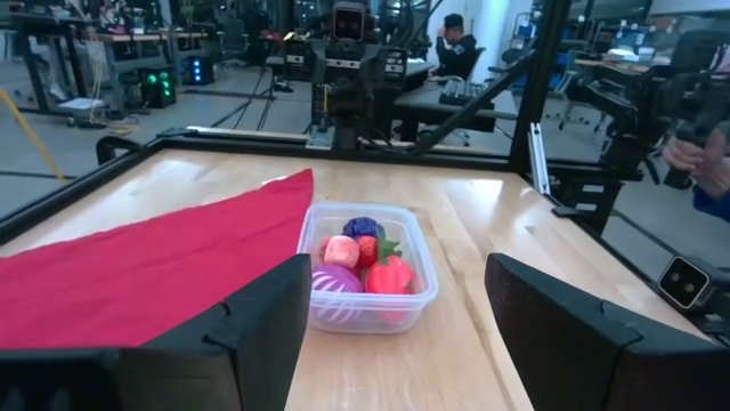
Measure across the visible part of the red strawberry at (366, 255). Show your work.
Actual size ~ 3.0 cm
Opposite edges: (366, 236), (366, 267)
Size in the image = 267 - 236 = 31 px
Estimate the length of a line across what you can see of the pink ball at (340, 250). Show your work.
Actual size ~ 2.9 cm
Opposite edges: (326, 247), (358, 254)
Size in the image = sqrt((358 - 326)**2 + (254 - 247)**2) = 33 px
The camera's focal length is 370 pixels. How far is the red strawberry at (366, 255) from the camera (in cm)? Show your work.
Distance = focal length * actual size / size in the image = 370 * 3.0 / 31 = 35.8 cm
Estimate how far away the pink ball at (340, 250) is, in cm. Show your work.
Distance = focal length * actual size / size in the image = 370 * 2.9 / 33 = 32.5 cm
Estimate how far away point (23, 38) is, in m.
3.362
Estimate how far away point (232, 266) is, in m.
0.390
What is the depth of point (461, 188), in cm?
66.7
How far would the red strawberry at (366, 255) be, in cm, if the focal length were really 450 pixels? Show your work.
Distance = focal length * actual size / size in the image = 450 * 3.0 / 31 = 43.5 cm
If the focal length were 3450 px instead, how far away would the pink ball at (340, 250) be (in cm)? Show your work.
Distance = focal length * actual size / size in the image = 3450 * 2.9 / 33 = 303.2 cm
